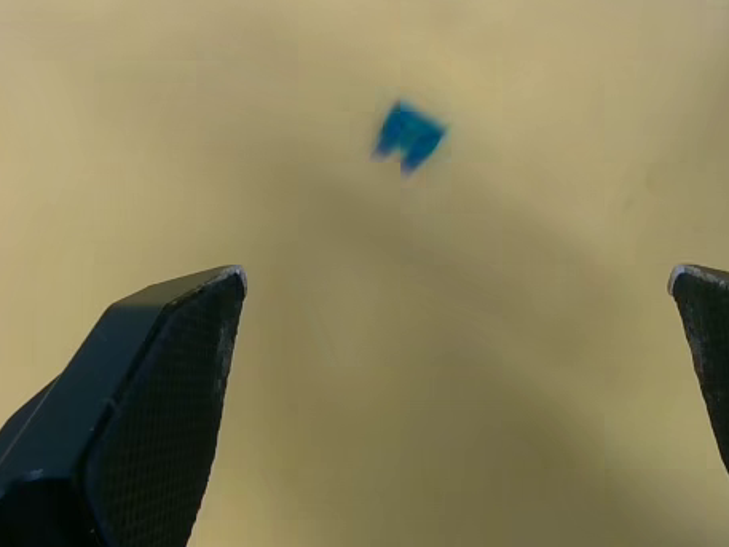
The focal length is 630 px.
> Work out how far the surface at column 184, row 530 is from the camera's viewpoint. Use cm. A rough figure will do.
8 cm
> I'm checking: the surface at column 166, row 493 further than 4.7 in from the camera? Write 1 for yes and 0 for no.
0
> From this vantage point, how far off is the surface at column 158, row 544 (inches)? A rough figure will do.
3 in
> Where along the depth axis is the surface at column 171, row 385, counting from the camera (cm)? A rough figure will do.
7 cm
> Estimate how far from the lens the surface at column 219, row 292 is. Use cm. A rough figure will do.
9 cm
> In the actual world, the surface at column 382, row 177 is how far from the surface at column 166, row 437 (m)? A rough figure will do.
0.13 m
